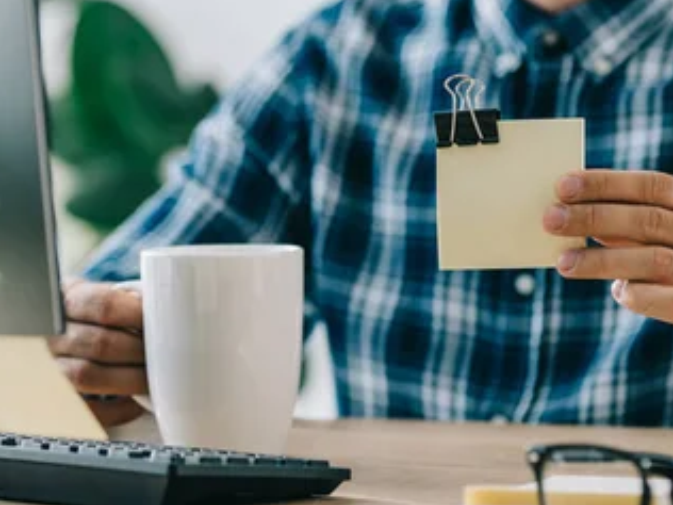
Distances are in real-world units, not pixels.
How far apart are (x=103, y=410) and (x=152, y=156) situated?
1.81 metres

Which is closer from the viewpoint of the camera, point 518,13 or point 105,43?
point 518,13

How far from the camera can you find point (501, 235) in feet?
2.86

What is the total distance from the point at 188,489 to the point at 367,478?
0.18 metres

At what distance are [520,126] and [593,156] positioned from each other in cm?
73

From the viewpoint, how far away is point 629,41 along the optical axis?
5.13 feet

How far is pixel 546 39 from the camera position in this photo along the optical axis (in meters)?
1.58

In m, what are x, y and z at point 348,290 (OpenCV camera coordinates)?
(0.01, 0.05, 1.62)

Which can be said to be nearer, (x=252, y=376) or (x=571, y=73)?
(x=252, y=376)

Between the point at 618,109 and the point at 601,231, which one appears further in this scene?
the point at 618,109

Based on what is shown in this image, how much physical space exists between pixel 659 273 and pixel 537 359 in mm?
560

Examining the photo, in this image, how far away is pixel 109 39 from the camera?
2.91m

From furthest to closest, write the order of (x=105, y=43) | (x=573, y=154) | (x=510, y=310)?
(x=105, y=43) → (x=510, y=310) → (x=573, y=154)

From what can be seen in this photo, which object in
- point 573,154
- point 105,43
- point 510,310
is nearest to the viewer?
point 573,154

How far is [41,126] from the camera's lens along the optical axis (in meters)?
0.77

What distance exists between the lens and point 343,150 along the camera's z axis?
166cm

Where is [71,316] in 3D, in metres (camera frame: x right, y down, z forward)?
(-0.22, 0.05, 1.10)

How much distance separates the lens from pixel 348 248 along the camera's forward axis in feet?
5.35

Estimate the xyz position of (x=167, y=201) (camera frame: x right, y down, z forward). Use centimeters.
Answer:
(-21, -6, 164)

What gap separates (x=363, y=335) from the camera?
160 cm

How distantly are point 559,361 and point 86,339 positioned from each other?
2.00ft

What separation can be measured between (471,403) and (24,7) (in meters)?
0.89

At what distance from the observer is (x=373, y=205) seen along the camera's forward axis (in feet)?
5.35
